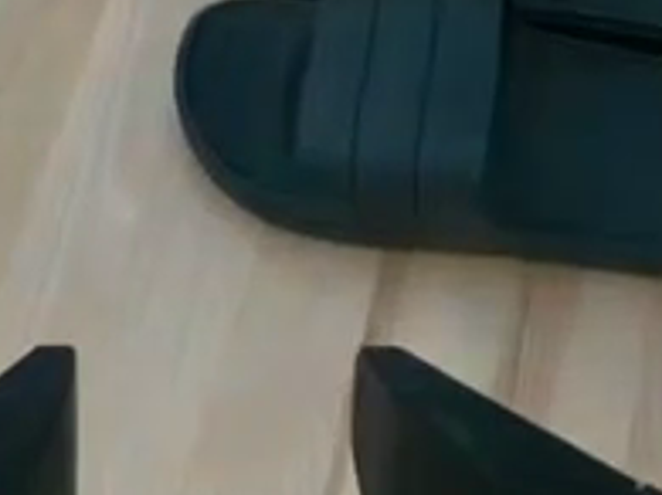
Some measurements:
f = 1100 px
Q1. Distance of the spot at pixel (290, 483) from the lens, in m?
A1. 0.393

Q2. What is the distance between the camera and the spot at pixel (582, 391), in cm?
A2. 41.0

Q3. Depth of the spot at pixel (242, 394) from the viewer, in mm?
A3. 405

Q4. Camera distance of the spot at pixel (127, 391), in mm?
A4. 403

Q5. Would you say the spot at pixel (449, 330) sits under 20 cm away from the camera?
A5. Nope.

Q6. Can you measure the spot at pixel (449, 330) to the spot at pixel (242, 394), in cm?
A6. 7.9

